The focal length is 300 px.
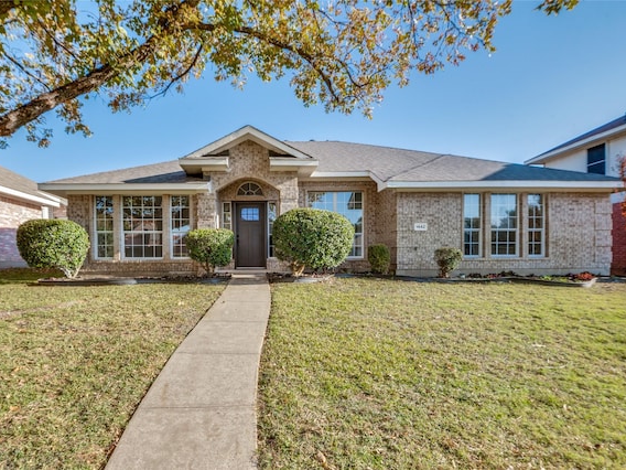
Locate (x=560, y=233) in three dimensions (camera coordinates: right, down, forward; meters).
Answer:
(9.21, -0.06, 10.81)

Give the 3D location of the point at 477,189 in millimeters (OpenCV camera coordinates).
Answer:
(5998, -1660, 10638)

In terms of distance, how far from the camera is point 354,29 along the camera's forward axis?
6.56m

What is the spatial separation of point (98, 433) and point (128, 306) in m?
4.30

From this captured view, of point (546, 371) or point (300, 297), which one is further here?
point (300, 297)

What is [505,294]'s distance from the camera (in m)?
7.77

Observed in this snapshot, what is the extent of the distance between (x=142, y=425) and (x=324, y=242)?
6.68 meters

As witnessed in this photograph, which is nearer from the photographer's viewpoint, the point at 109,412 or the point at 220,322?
the point at 109,412

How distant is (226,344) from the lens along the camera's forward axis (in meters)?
4.39

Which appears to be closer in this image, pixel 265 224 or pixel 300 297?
pixel 300 297

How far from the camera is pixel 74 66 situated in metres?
7.04

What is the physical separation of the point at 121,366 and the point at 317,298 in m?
4.16

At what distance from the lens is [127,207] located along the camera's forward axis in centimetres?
1132

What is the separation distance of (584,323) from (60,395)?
8.00 meters

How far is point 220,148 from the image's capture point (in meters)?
10.6

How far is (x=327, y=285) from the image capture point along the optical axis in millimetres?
8562

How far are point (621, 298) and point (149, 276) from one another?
548 inches

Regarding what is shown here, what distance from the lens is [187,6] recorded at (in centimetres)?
605

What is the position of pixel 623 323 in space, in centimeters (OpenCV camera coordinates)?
(575, 164, 535)

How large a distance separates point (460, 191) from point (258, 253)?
7.96 metres

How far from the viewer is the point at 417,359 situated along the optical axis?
3968 millimetres

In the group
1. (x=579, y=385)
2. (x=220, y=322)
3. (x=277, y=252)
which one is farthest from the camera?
(x=277, y=252)

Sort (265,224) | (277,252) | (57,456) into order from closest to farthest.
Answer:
(57,456)
(277,252)
(265,224)
